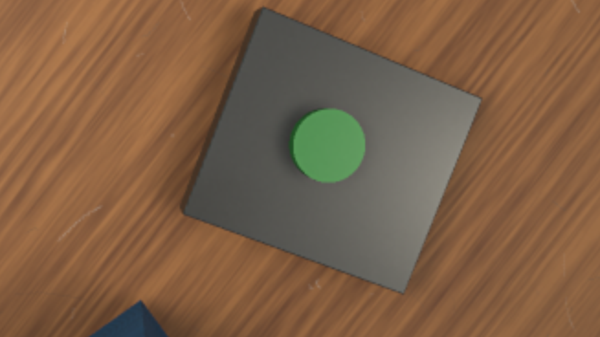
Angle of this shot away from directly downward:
14 deg
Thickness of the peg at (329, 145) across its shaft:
2.6cm
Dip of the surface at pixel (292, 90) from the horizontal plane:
0 deg
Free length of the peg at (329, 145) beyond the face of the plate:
0.7cm
